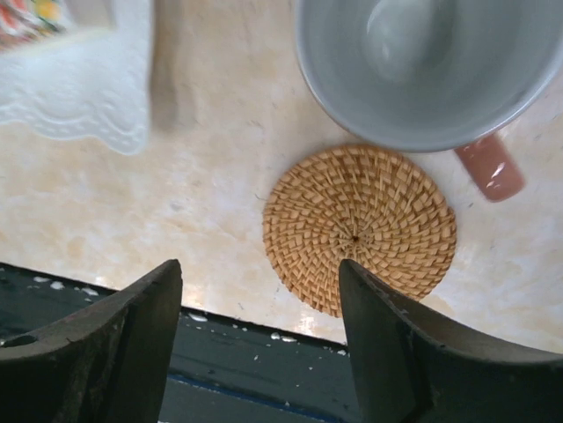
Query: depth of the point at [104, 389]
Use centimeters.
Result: 7.5 cm
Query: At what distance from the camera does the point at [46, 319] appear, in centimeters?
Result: 31.7 cm
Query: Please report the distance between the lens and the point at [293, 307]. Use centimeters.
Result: 25.1 cm
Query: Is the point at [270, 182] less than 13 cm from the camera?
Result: nope
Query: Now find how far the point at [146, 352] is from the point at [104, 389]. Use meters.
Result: 0.027 m
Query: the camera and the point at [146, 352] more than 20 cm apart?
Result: nope
